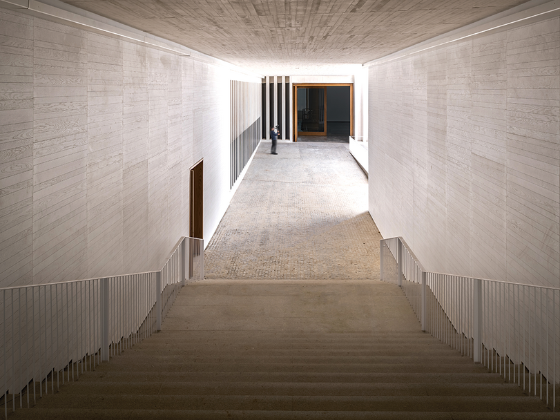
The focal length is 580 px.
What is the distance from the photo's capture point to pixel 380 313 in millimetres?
6896

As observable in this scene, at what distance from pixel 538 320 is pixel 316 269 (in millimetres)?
5856

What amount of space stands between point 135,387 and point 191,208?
22.0 ft

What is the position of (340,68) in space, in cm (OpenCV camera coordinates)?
(164, -384, 1569)

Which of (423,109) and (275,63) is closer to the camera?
(423,109)

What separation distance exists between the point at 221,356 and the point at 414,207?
17.1 feet

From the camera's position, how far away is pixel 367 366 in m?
4.39

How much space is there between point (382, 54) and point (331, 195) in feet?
21.8

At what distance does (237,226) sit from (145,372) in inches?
362

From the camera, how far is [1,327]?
3734 mm

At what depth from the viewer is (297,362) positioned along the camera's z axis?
4.68 m

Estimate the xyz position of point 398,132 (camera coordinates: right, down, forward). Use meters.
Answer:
(2.19, -1.43, 10.67)

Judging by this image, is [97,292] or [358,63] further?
[358,63]

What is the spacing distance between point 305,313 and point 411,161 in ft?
12.4

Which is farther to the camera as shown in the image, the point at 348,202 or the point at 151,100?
the point at 348,202

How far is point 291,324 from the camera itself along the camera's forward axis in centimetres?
661

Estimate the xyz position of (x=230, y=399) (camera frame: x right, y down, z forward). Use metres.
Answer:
(-0.29, 1.10, 3.37)

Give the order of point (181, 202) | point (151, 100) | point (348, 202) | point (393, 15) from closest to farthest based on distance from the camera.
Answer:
point (393, 15) < point (151, 100) < point (181, 202) < point (348, 202)

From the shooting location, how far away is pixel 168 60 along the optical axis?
320 inches

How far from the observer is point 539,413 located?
3092 mm

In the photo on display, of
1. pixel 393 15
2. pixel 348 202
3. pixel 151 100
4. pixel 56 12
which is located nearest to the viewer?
pixel 56 12

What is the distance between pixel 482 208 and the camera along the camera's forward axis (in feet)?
19.5

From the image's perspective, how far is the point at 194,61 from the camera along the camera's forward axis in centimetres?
1022
